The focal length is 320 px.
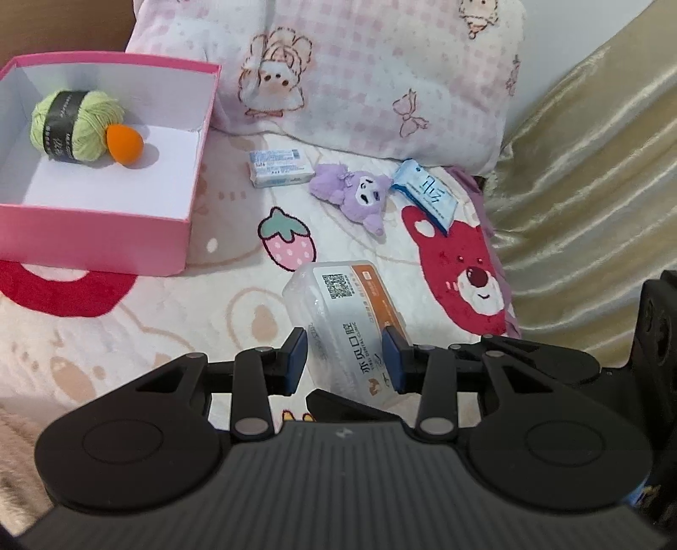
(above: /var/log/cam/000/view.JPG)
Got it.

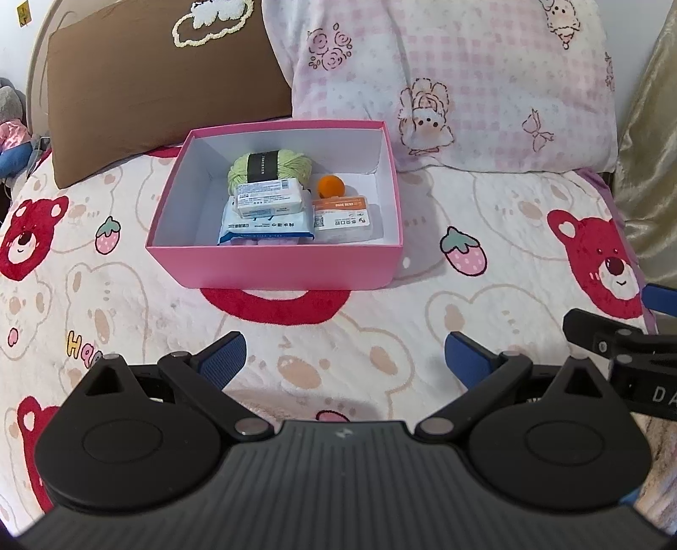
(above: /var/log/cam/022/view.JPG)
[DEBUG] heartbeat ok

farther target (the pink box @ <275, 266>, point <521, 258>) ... point <521, 258>
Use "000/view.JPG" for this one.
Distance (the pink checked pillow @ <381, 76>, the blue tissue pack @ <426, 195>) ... 194 millimeters
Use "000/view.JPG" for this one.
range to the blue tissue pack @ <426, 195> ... 476 millimeters
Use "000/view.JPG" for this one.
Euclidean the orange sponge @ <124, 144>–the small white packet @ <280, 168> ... 191 millimeters
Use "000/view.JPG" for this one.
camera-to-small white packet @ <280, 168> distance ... 367 millimeters
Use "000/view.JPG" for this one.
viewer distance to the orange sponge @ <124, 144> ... 266 millimeters
